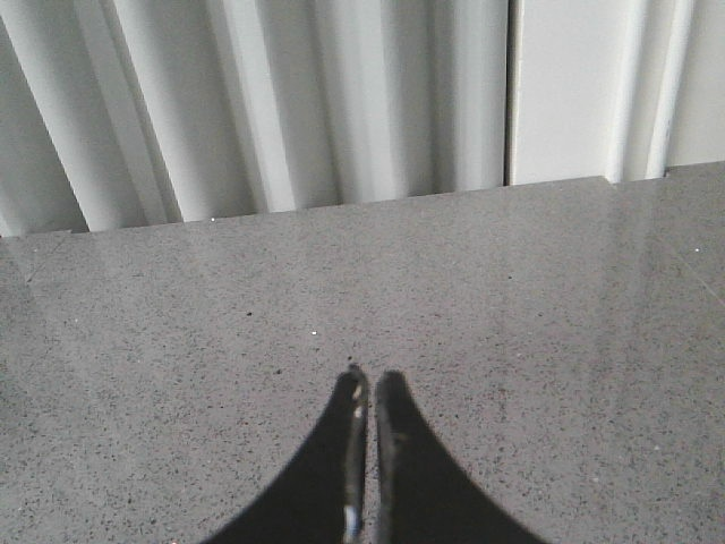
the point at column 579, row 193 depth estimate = 65.8 centimeters
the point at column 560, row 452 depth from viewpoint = 36.7 centimeters
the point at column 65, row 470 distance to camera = 39.8 centimeters
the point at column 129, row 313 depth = 55.3 centimeters
